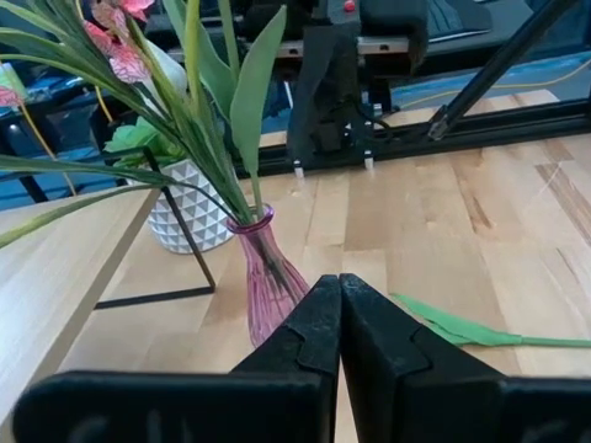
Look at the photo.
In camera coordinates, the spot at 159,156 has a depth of 46.3 cm.
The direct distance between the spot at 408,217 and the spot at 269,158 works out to 28.5 cm.
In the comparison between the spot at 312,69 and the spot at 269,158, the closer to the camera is the spot at 312,69.
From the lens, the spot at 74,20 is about 17.1 cm away.
